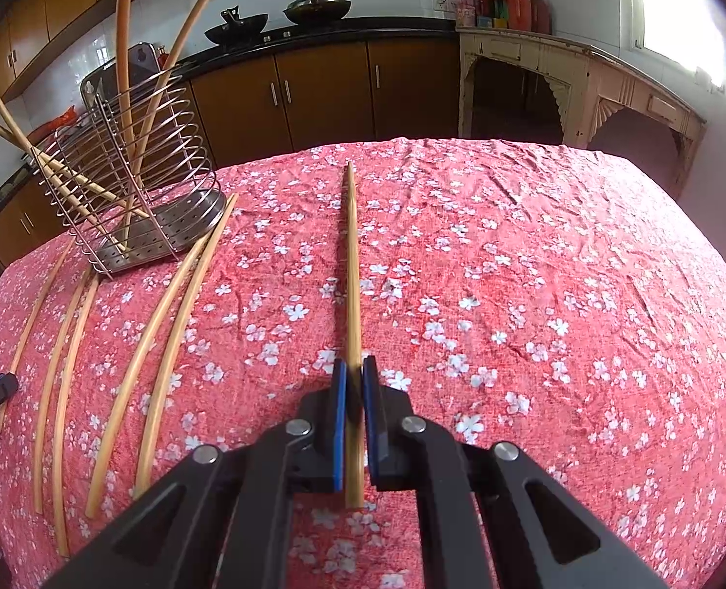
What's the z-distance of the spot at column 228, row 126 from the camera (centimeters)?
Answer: 107 cm.
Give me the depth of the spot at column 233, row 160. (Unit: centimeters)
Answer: 121 cm.
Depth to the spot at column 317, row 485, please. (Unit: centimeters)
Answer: 7 cm.
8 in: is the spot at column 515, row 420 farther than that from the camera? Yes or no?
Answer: No.
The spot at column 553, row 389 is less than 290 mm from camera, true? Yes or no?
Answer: Yes.
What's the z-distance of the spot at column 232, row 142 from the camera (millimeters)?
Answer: 1134 mm.
